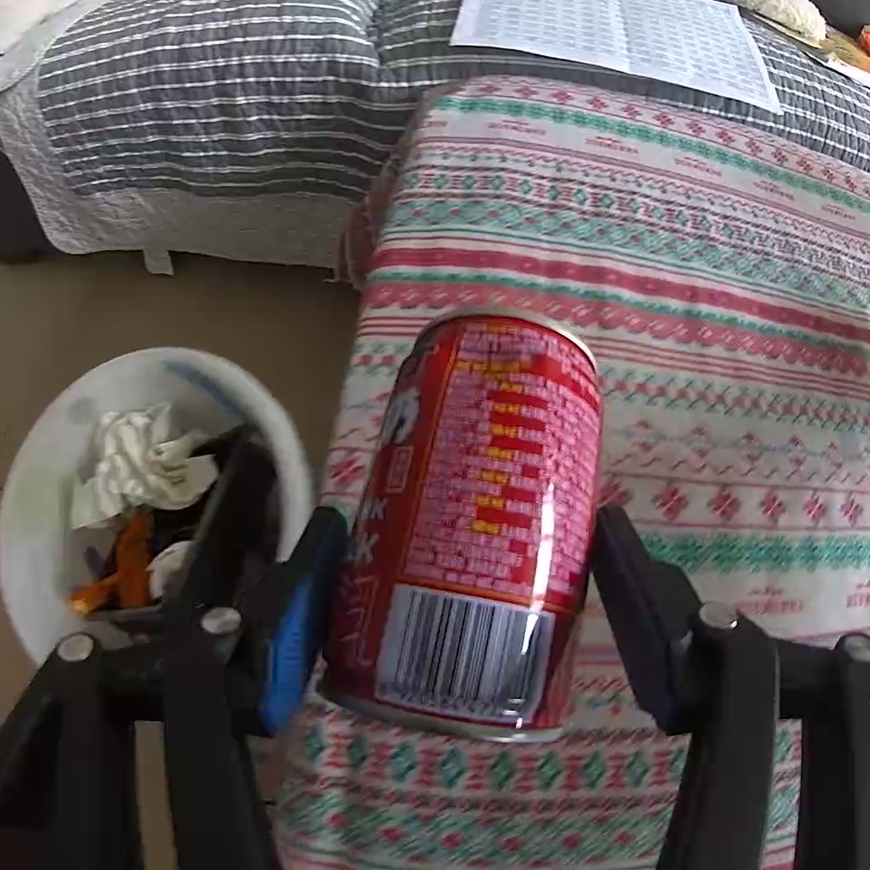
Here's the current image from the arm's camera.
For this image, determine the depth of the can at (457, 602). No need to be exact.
8 cm
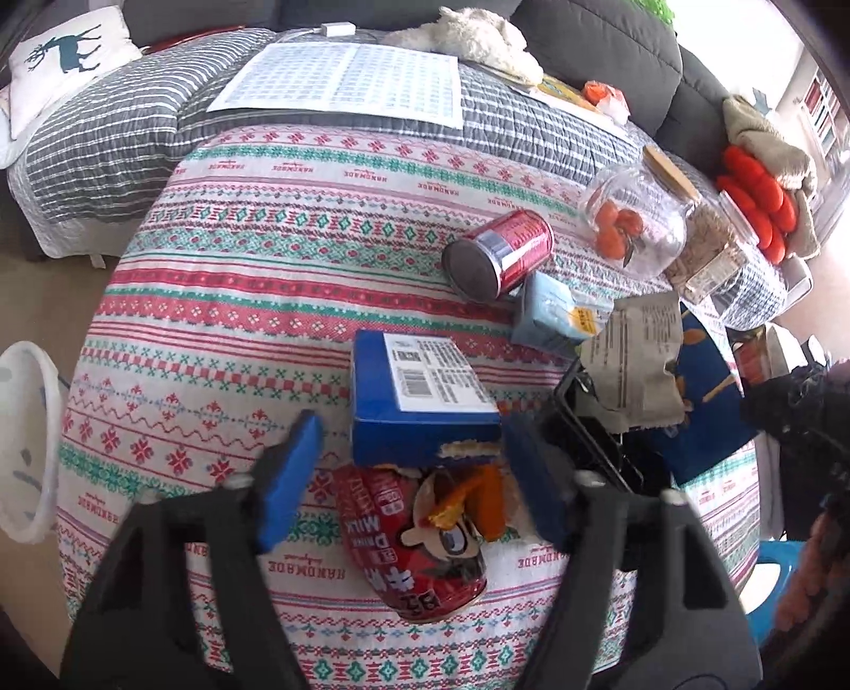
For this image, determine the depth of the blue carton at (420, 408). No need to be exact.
12 cm
